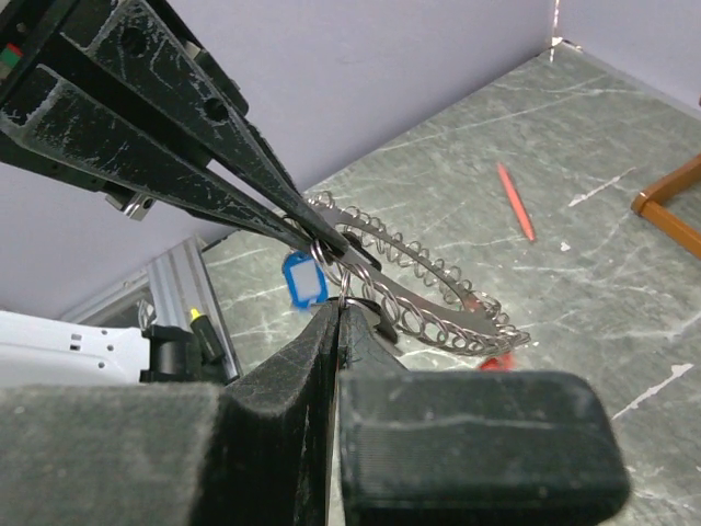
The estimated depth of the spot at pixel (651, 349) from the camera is 44.7cm.
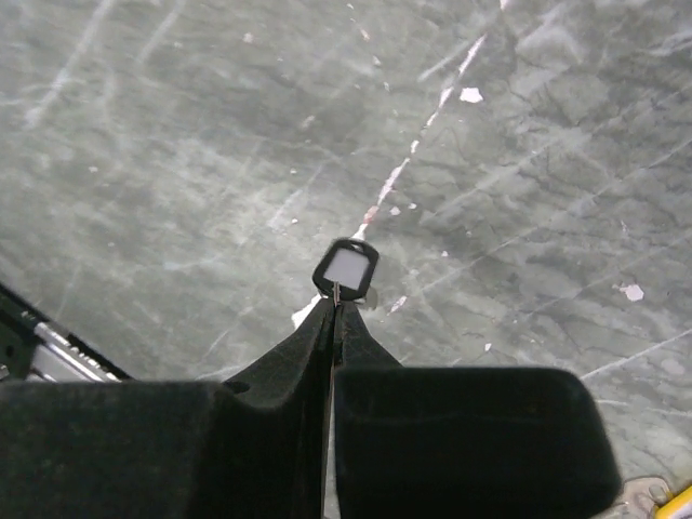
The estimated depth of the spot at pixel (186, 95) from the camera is 21.3cm.
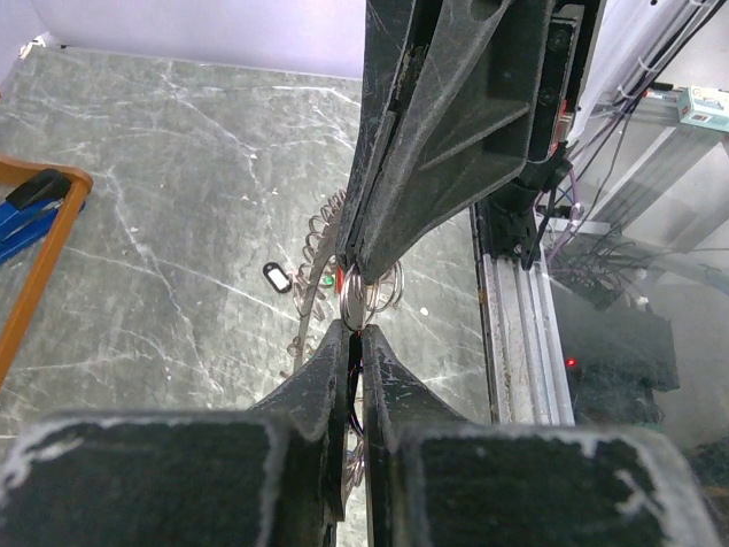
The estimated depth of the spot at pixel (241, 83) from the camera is 73.4cm.
